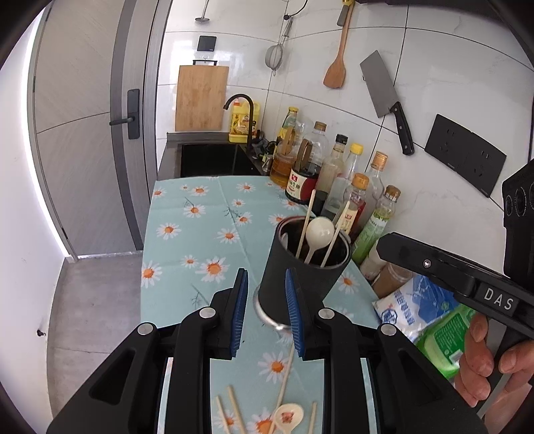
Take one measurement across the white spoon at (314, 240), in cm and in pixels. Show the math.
Physical size ~ 3.6 cm
Edge pixels: (306, 240), (330, 241)
Size in pixels = sqrt((330 - 306)**2 + (241 - 240)**2) = 24 px
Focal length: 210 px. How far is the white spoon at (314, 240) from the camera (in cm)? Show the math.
Distance from the camera = focal length * physical size / size in pixels = 210 * 3.6 / 24 = 31.5 cm
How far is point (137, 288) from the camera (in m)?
1.17
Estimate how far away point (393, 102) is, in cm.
34.7
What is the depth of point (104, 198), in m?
1.01
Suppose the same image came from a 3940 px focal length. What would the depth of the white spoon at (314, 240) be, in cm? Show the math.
Distance from the camera = focal length * physical size / size in pixels = 3940 * 3.6 / 24 = 591.0 cm
